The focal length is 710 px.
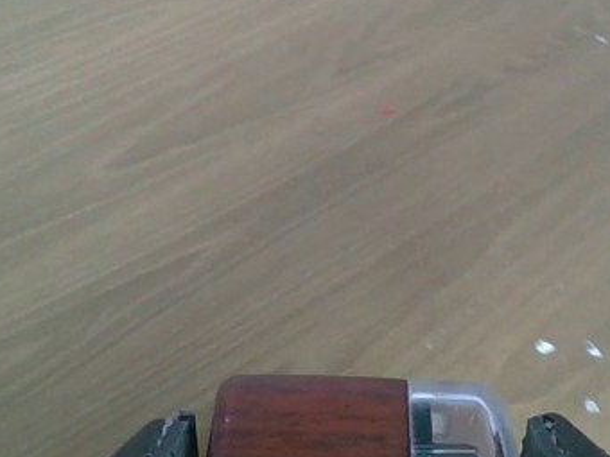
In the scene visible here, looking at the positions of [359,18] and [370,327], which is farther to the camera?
[359,18]

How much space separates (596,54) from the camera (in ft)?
1.365

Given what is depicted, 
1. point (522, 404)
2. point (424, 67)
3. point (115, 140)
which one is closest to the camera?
point (522, 404)

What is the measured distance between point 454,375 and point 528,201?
106 mm

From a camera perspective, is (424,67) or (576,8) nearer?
(424,67)

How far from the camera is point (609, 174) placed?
1.190 ft

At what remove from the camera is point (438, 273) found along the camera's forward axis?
328 millimetres

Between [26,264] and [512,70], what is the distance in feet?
0.927

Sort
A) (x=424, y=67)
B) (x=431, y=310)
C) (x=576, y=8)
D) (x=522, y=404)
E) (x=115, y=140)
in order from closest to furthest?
(x=522, y=404) → (x=431, y=310) → (x=115, y=140) → (x=424, y=67) → (x=576, y=8)

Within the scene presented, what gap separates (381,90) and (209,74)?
98 millimetres

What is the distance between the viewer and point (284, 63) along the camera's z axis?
406mm

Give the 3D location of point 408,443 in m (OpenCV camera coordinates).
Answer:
(0.012, 0.026, 0.084)

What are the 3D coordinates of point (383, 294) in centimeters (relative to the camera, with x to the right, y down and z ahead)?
(3.6, 3.0, 32.1)

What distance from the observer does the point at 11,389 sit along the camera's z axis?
0.966ft

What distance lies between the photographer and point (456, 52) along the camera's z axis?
0.414 meters

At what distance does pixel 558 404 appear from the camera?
0.292m

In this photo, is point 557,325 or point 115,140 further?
point 115,140

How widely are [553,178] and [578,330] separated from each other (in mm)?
89

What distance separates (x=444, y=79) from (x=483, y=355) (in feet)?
0.564

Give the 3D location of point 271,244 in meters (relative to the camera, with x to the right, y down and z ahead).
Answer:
(-0.015, 0.007, 0.336)

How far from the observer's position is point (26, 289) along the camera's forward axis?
321 millimetres

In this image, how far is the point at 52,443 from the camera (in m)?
0.282

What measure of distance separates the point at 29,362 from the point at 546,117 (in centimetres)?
28.9
